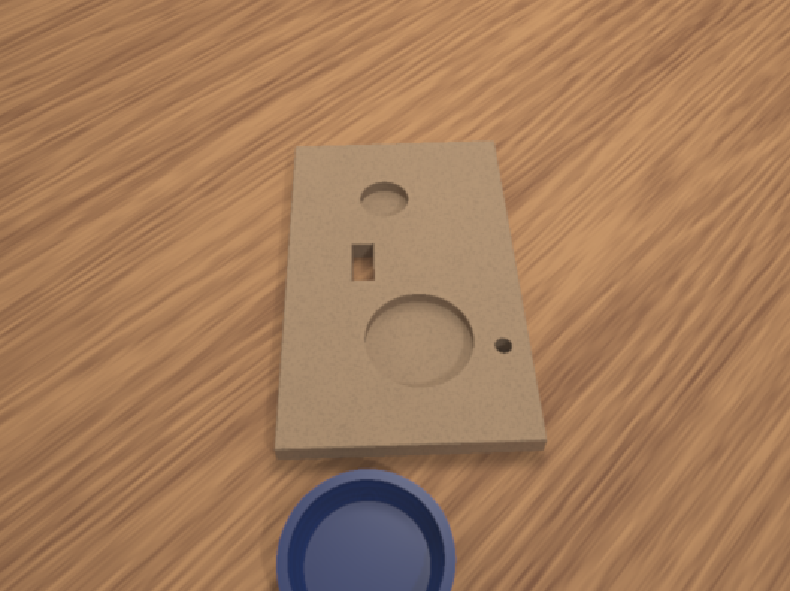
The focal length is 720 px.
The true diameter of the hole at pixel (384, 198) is 24 millimeters.
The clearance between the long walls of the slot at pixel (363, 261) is 10 millimeters.
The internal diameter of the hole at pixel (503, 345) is 8 millimeters.
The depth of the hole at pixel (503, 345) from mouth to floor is 8 millimeters.
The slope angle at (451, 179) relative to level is 0°.
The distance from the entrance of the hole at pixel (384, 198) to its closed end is 7 millimeters.
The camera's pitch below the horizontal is 55°.
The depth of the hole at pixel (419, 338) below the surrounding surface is 6 millimeters.
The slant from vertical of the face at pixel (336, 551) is 90°.
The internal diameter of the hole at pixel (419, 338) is 47 millimeters.
